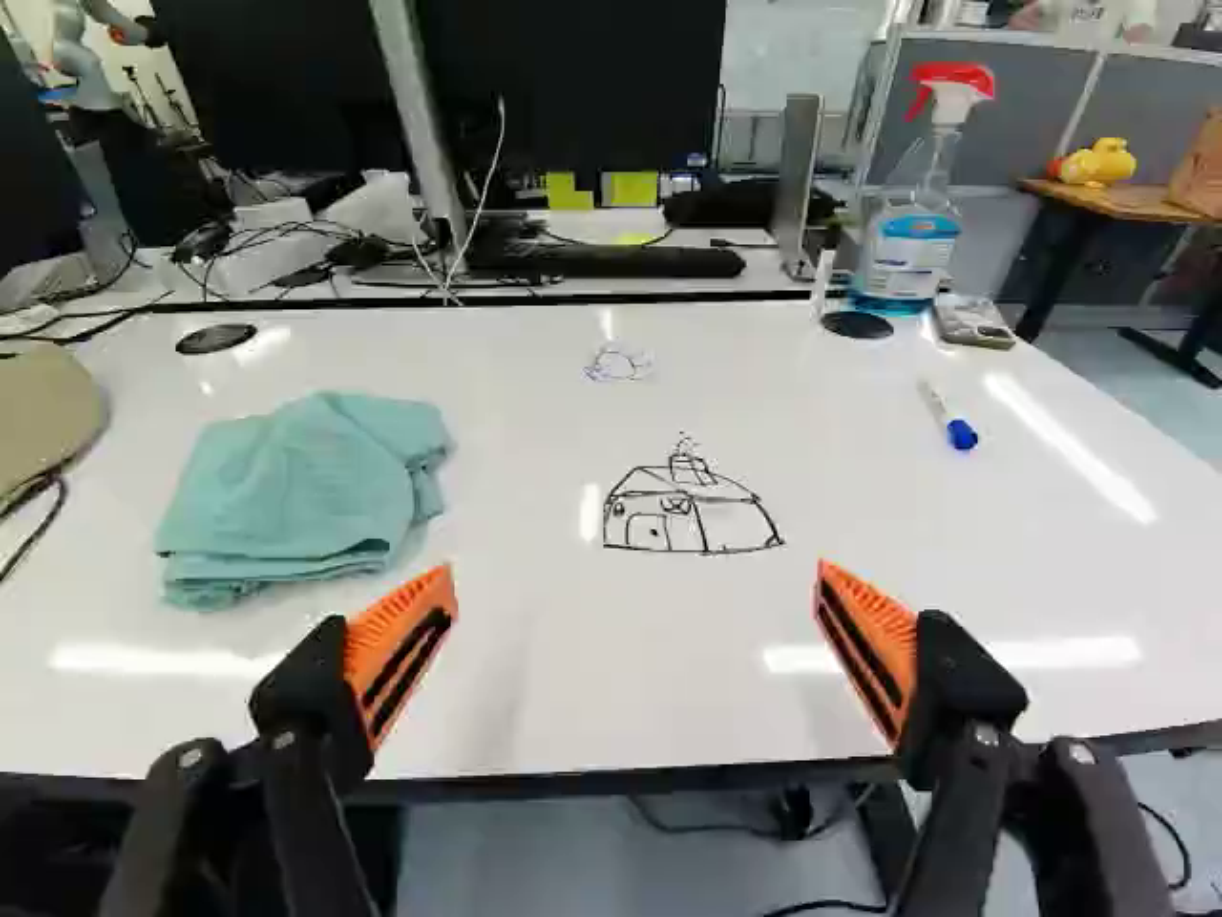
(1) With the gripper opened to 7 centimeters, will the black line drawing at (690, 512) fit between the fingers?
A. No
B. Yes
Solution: A
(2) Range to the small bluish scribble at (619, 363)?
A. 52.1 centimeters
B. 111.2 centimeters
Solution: A
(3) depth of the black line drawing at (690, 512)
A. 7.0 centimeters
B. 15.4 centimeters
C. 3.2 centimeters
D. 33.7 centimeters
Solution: D
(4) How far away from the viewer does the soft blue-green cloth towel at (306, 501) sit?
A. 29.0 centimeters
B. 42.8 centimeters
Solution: A
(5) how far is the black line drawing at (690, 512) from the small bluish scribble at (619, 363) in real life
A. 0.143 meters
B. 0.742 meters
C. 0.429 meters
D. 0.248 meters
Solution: D
